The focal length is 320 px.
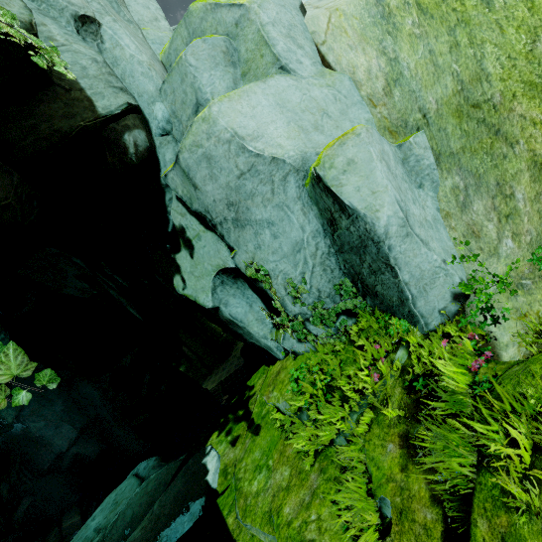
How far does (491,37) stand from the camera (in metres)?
3.80

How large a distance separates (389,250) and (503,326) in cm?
165

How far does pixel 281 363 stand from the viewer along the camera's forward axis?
6757 millimetres

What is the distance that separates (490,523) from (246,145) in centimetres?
451

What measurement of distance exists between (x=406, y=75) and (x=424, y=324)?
365 cm

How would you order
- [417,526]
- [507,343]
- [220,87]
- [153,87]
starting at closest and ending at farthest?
1. [417,526]
2. [507,343]
3. [220,87]
4. [153,87]

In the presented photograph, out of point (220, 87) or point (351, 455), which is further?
point (220, 87)

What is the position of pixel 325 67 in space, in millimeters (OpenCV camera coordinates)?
(925, -3497, 5259)

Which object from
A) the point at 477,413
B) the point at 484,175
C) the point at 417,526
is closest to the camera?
the point at 477,413

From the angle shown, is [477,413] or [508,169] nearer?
[477,413]

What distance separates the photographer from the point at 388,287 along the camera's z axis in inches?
182

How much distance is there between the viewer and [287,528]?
4377 millimetres

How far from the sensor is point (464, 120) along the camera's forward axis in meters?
4.22

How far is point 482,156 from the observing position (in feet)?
13.7

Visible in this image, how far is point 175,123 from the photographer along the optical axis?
5.49 metres

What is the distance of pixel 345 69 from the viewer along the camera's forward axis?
5.06 meters

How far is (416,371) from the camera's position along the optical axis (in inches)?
172

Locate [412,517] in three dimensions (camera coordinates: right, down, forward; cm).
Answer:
(137, 237, 321)

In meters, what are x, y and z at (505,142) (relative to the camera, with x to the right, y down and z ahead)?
(2.95, -1.62, 3.93)

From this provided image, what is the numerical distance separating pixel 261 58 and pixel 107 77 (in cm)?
240

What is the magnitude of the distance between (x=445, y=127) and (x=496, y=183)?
3.43ft

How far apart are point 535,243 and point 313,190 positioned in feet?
9.23

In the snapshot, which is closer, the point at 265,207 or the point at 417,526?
the point at 417,526
